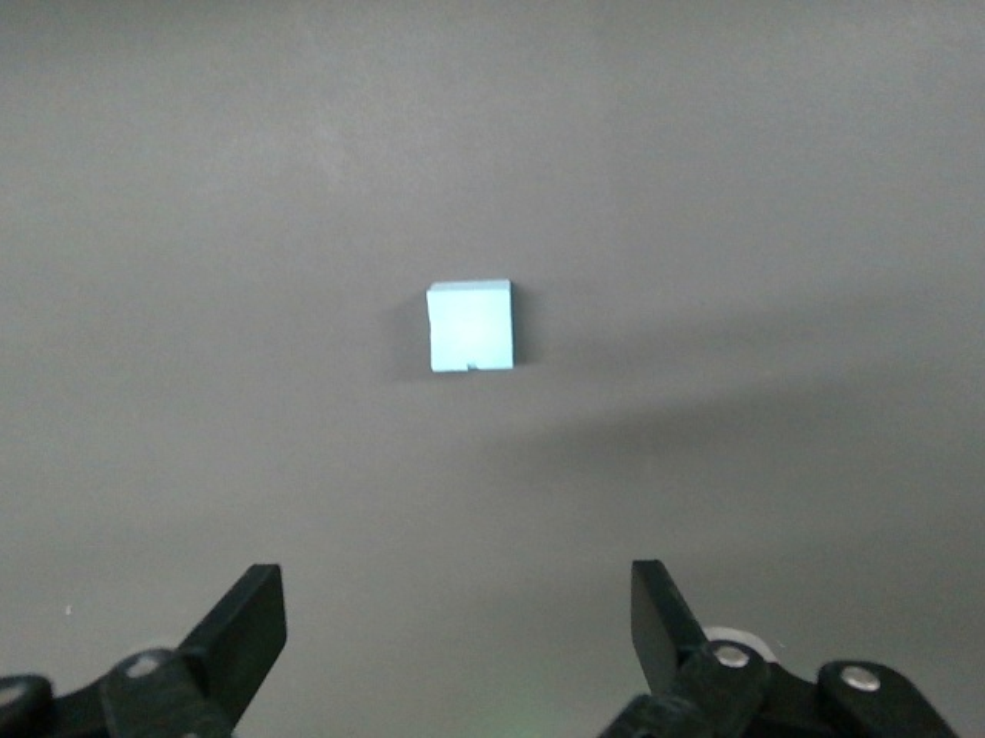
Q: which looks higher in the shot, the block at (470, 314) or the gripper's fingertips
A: the block at (470, 314)
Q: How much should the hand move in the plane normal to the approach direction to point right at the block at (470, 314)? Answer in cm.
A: left: 1.0 centimetres / up: 8.3 centimetres
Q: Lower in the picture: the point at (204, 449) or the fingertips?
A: the fingertips
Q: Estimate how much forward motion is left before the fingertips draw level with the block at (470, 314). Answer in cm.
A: 27.4 centimetres
